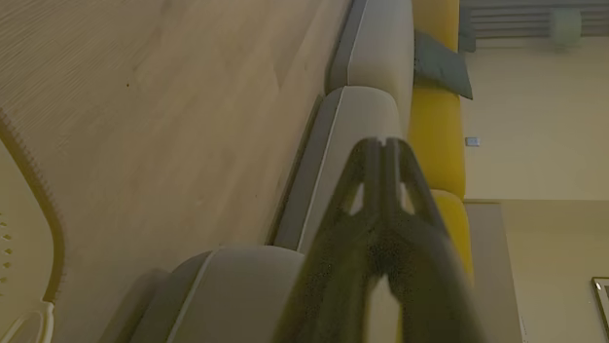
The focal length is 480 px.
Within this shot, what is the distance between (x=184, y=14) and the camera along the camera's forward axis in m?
0.98

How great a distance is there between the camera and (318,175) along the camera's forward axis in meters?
1.63

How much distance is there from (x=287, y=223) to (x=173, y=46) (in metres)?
0.72

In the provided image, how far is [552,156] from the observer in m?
2.83

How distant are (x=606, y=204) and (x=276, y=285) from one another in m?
2.45

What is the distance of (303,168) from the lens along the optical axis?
169.9 centimetres

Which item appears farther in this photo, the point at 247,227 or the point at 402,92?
the point at 402,92

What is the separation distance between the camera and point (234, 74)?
1.25 m

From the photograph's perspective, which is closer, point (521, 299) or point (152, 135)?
point (152, 135)

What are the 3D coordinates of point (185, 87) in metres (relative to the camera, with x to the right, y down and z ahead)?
(-0.242, -0.174, 1.015)

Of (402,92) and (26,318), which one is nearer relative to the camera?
(26,318)

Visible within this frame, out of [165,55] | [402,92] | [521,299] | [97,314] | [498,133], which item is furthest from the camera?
[498,133]

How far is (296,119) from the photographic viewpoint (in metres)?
1.77

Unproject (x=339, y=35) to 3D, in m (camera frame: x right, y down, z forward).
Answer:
(0.167, -0.707, 2.437)

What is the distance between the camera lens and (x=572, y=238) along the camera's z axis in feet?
9.04

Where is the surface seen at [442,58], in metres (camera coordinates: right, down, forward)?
(0.891, -0.732, 2.990)

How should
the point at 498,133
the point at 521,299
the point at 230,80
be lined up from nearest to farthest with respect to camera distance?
the point at 230,80
the point at 521,299
the point at 498,133

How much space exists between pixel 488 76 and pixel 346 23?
165.0cm

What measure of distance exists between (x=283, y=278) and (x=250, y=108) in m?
0.64

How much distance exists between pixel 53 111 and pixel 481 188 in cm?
247.7

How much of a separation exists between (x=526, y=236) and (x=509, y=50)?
5.863ft

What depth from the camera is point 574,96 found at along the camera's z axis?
320.6cm

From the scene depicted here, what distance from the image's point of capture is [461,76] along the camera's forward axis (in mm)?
2954
